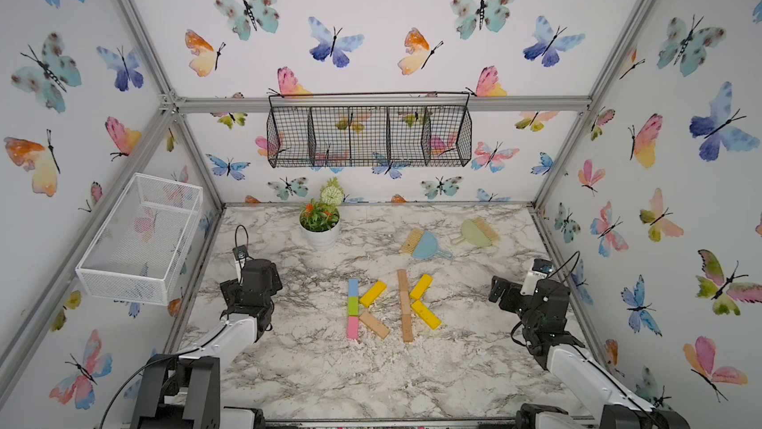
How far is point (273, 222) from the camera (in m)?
1.18
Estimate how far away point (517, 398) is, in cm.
82.2
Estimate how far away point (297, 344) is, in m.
0.90
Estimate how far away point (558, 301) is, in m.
0.65
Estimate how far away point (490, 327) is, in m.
0.94
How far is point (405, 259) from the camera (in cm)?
108.1
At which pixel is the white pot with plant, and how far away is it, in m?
(319, 218), 0.975 m
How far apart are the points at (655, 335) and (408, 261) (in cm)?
62.5
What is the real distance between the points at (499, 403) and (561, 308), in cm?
31.1
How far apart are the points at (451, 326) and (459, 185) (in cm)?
52.9
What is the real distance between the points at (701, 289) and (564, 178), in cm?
56.0
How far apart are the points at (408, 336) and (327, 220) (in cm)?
39.5
